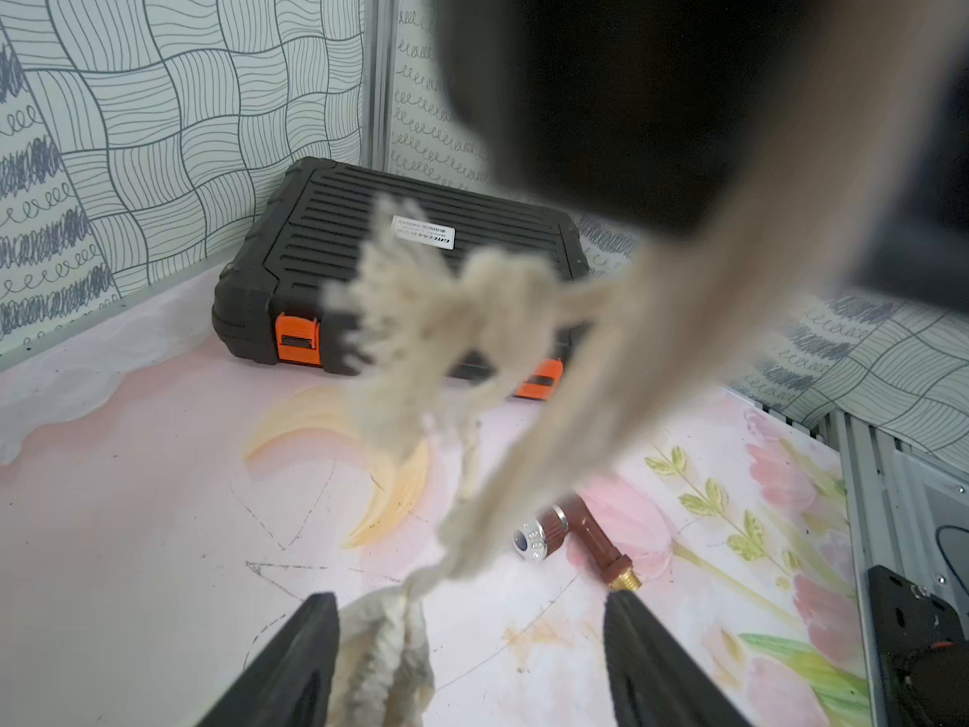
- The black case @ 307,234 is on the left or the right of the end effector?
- Left.
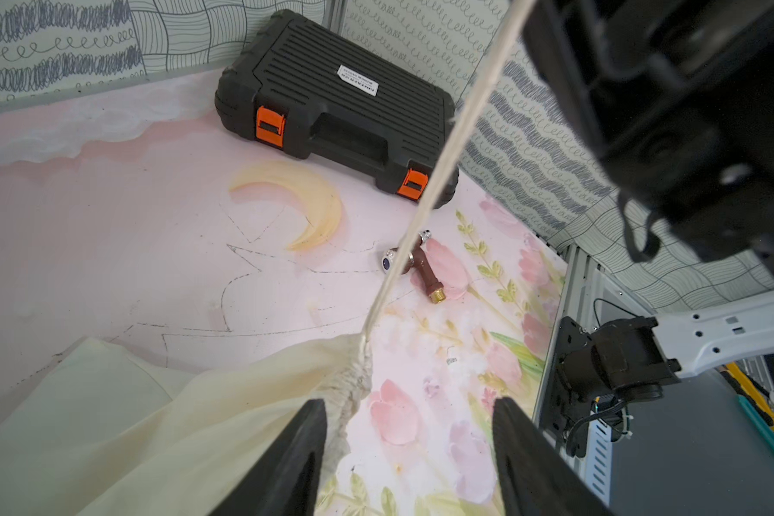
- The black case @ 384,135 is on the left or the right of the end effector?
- Left.
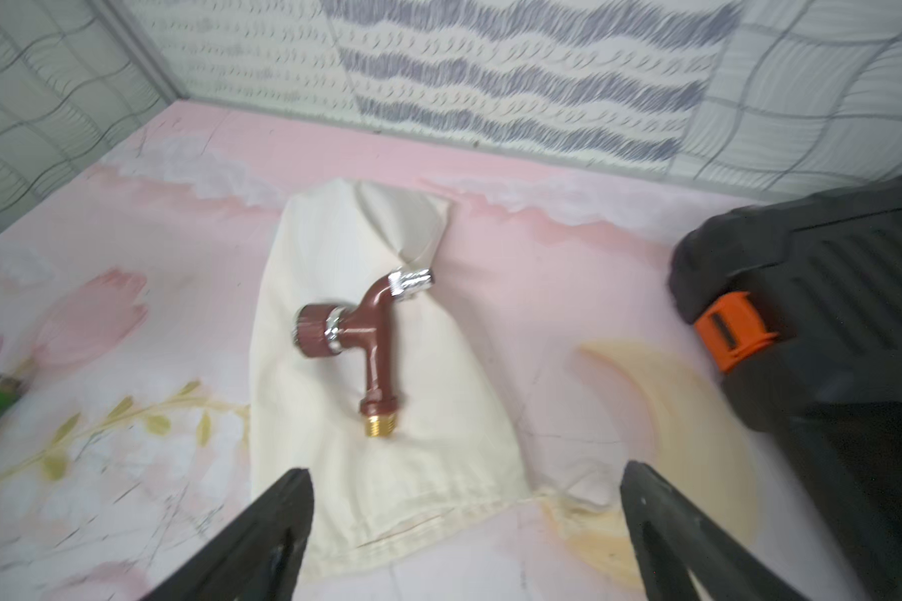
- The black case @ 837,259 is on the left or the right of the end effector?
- Right.
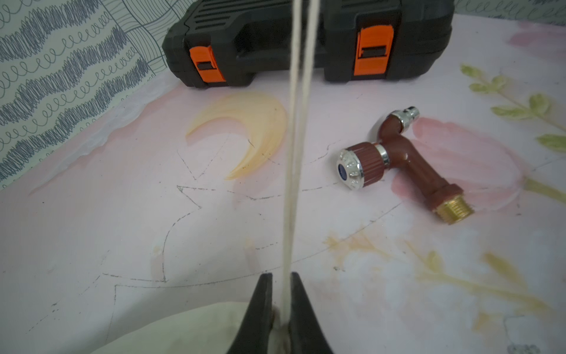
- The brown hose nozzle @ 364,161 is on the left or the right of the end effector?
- Right.
